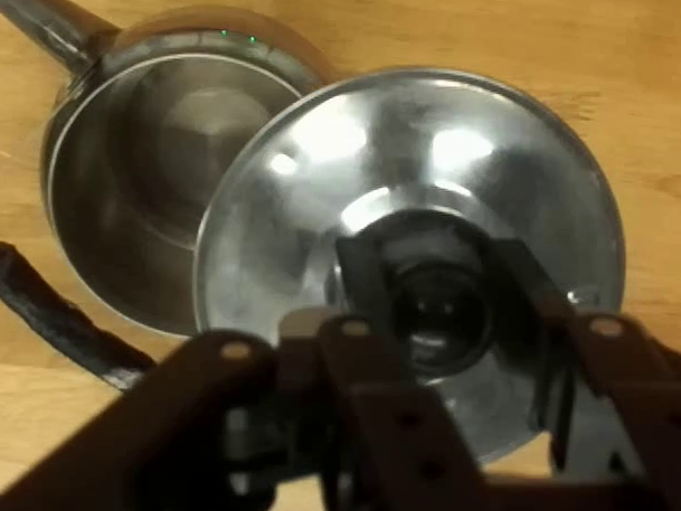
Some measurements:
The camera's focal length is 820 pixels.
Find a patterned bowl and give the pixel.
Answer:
not in frame
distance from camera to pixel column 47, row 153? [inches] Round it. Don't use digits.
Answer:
ten inches
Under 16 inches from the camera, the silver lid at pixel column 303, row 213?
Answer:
yes
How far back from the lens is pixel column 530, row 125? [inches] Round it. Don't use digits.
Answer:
seven inches
